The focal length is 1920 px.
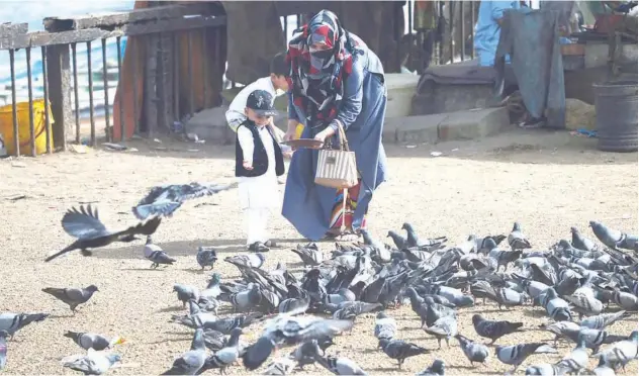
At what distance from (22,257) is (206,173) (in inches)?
265

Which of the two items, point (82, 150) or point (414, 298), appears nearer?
point (414, 298)

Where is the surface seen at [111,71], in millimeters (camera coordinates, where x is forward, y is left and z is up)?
(36168, 3923, 2205)

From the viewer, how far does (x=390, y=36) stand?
97.7 feet

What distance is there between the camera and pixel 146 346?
36.7 ft

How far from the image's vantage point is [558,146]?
2440 cm

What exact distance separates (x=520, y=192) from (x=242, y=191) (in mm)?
4743

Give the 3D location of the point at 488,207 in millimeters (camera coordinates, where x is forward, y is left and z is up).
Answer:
(18312, -1619, -188)

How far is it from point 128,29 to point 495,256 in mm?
13451

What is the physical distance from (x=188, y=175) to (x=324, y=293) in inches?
397

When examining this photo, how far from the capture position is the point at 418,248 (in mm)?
14457

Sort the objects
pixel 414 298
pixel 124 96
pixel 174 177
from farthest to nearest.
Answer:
pixel 124 96, pixel 174 177, pixel 414 298

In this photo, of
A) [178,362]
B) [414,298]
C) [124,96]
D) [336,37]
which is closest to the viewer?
[178,362]

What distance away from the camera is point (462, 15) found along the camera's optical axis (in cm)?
3215

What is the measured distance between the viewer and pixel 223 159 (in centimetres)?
2415

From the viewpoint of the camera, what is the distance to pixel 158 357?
10805 mm

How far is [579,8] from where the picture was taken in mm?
30178

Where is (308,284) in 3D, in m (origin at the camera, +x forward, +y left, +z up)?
(12.26, 0.07, -0.62)

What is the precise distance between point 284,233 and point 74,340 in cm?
624

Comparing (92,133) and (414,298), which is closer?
(414,298)

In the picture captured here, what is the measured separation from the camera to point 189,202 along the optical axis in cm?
1960

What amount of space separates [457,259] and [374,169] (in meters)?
3.02

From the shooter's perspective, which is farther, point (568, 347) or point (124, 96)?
point (124, 96)
